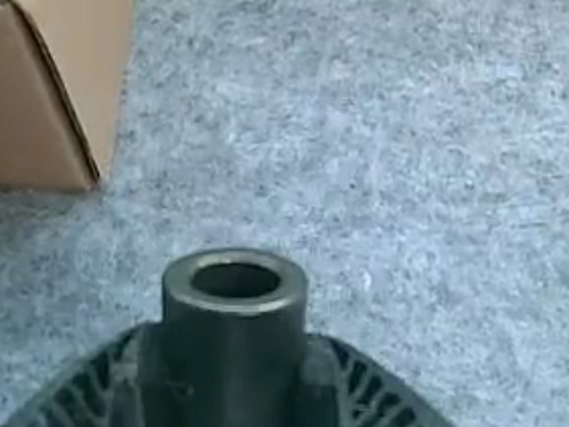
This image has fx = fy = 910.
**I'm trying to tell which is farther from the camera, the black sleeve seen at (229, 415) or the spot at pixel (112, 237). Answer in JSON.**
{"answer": "spot at pixel (112, 237)"}

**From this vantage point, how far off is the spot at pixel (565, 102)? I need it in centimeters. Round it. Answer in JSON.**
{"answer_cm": 21}

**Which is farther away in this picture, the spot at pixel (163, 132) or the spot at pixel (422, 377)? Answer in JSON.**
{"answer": "spot at pixel (163, 132)"}

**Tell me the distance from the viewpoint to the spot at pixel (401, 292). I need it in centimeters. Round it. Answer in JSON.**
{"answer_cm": 19}

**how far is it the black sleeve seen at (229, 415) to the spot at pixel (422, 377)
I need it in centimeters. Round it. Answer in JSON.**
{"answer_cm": 7}

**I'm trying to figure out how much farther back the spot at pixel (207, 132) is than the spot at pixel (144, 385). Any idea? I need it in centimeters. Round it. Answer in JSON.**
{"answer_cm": 10}

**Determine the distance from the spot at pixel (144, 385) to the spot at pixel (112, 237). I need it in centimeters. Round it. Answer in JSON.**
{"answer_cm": 9}

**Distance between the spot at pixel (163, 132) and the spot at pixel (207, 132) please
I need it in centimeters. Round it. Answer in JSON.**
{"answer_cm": 1}

